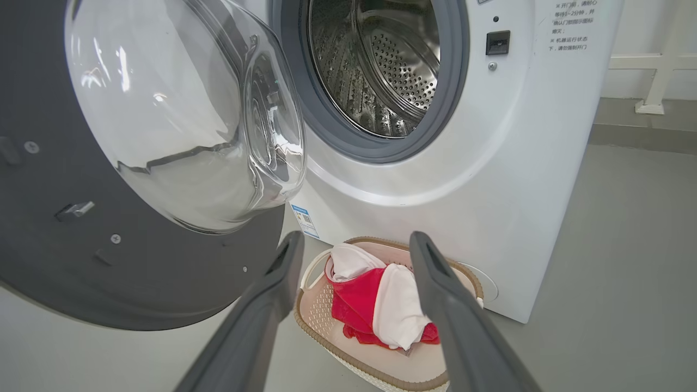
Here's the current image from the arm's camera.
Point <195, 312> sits 26.3 cm from the camera.
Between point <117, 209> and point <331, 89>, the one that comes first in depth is point <117, 209>.
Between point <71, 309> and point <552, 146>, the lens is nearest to point <71, 309>.
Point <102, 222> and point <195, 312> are 11.8 cm apart.
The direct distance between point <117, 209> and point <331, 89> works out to 46.0 cm.
